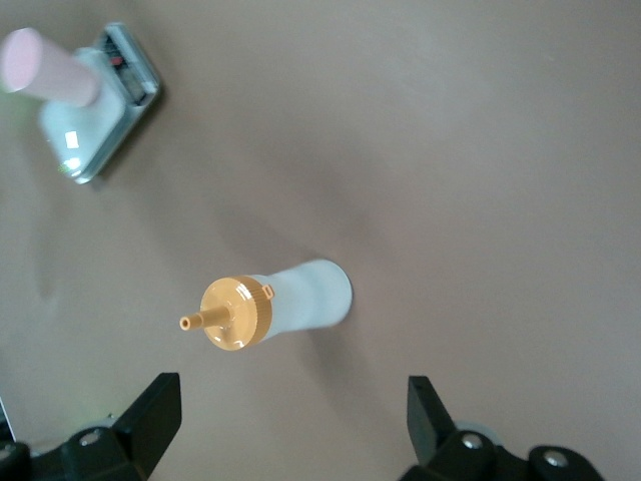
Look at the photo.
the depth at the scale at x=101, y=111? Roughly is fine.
That's 54 cm.
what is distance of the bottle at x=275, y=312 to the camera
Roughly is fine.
Depth: 29 cm.
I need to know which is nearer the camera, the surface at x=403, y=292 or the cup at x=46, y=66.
The surface at x=403, y=292.
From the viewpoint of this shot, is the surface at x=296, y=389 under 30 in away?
yes
